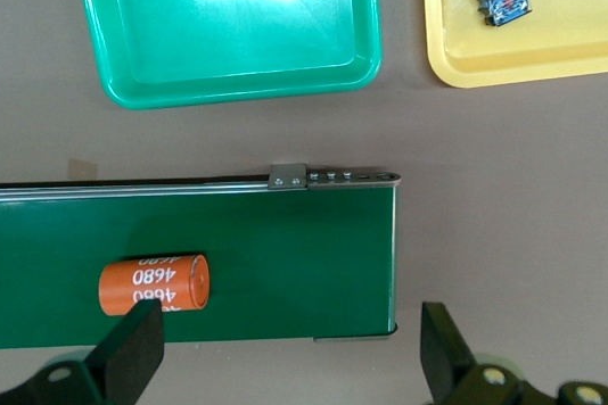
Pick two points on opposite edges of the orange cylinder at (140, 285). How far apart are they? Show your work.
Physical span ≈ 8.9 cm
Edge pixels: (100, 288), (209, 281)
Apparent span = √((209 - 100)² + (288 - 281)²) = 109 px
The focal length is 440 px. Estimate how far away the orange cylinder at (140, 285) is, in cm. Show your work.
Distance from the camera = focal length · physical span / apparent span = 440 · 8.9 / 109 = 35.9 cm
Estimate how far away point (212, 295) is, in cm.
40.0
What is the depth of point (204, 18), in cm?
40.3
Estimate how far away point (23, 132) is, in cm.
42.8
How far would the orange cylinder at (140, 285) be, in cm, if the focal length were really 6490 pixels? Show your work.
Distance from the camera = focal length · physical span / apparent span = 6490 · 8.9 / 109 = 529.9 cm
